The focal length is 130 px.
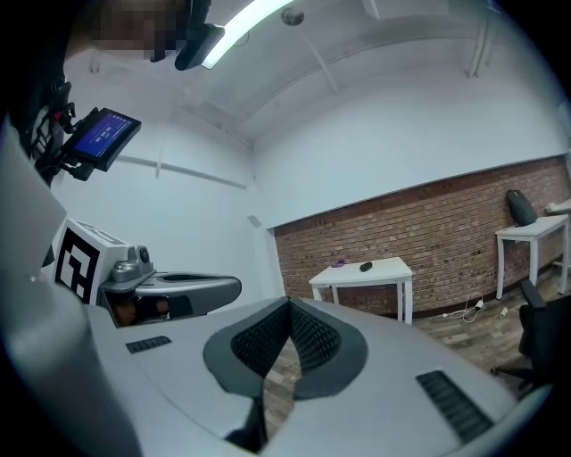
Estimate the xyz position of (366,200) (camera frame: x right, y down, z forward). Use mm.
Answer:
(843, -330, 1329)

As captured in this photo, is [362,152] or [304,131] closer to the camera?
[362,152]

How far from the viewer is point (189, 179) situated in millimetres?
1331

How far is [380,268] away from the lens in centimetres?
96.4

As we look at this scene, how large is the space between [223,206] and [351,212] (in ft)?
5.125

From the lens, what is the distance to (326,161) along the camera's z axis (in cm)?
138.7

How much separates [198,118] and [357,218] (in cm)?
253.8

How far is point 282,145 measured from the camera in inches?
66.85

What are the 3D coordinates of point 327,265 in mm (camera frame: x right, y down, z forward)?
(484, 428, 1596)

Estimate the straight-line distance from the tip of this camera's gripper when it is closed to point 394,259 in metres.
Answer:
1.442

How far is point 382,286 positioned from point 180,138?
9.620 feet

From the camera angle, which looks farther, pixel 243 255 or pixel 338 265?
pixel 243 255

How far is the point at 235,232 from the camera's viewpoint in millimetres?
1704

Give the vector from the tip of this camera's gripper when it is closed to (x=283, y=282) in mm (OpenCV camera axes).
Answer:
(-73, 743, 1889)

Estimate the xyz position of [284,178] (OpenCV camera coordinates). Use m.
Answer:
(-0.057, -0.685, 1.714)

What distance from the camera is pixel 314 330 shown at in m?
0.072

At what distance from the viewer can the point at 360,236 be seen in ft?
4.516

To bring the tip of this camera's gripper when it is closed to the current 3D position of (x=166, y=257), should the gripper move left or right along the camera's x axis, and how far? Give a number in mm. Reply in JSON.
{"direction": "left", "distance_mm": 1139}

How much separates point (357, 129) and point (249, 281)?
223.0cm

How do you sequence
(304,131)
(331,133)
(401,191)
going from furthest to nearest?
1. (304,131)
2. (331,133)
3. (401,191)

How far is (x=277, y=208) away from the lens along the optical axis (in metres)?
1.810

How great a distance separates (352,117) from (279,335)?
187.6cm

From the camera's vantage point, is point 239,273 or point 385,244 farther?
point 239,273

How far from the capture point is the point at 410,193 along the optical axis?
106.3 centimetres

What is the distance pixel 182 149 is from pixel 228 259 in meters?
1.464

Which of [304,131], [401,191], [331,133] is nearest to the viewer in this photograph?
[401,191]

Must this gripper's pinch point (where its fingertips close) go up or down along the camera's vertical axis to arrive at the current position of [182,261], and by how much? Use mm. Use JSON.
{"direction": "down", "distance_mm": 256}
